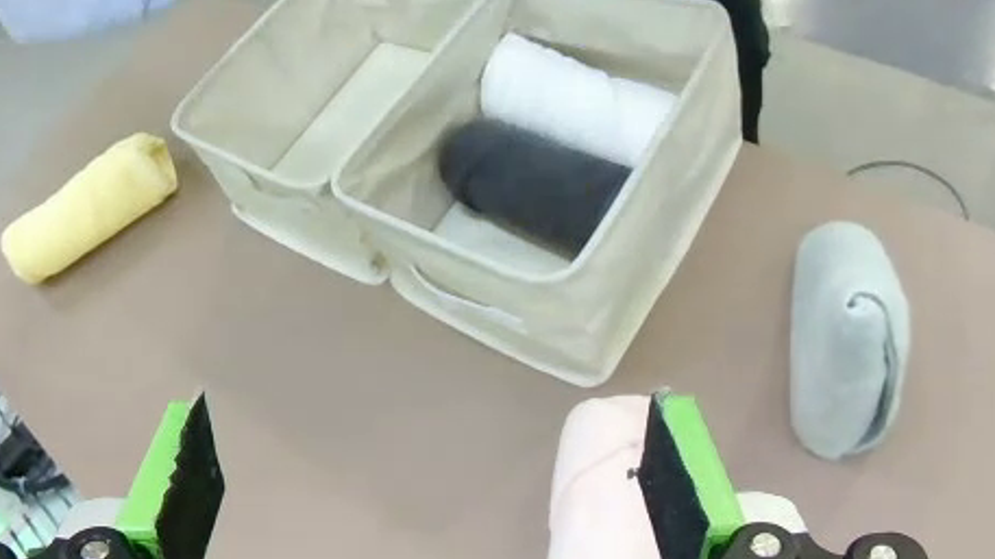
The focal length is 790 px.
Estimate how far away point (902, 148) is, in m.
1.58
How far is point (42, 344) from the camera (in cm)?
80.4
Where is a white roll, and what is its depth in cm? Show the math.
Location: (538, 90)
Edges: (559, 141), (587, 68)
Size in the image = sqrt((587 - 559)^2 + (141 - 68)^2) = 78 px
True size: about 6.9 cm
Distance from the camera = focal length * true size / size in the image = 790 * 6.9 / 78 = 69.9 cm
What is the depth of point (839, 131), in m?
1.67
